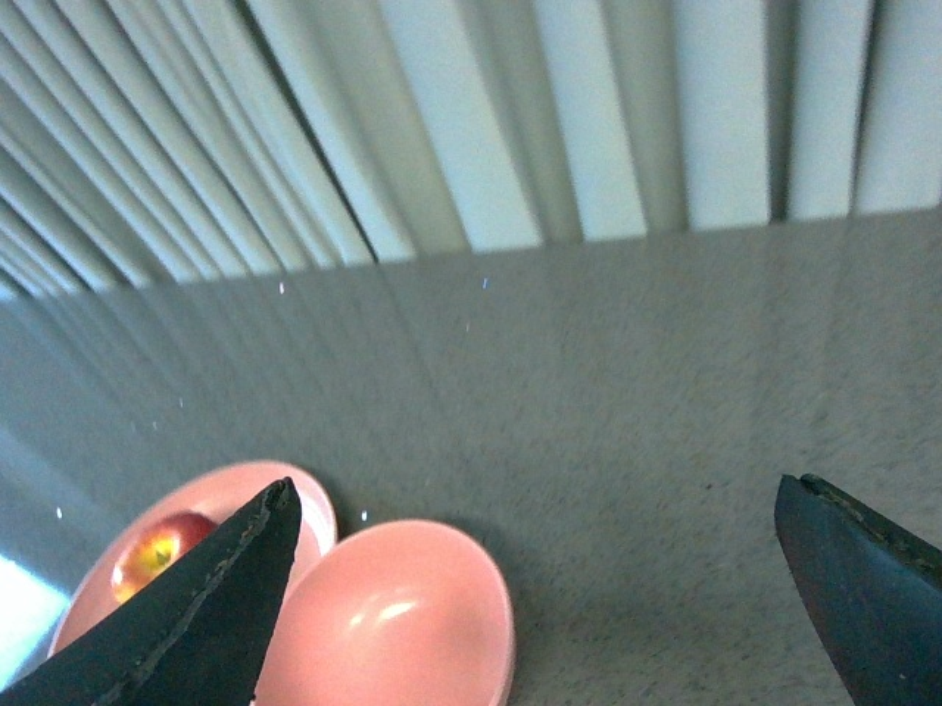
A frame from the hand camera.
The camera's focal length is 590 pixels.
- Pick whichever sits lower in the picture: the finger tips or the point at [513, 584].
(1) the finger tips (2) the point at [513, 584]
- 2
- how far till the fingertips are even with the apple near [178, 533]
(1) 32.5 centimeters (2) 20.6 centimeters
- 2
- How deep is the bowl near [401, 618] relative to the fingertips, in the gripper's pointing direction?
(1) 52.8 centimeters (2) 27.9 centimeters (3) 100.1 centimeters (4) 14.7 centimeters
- 4
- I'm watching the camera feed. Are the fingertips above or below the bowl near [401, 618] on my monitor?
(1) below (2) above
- 2
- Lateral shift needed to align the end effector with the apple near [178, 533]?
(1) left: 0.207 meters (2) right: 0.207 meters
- 1
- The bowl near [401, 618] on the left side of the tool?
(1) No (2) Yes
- 2
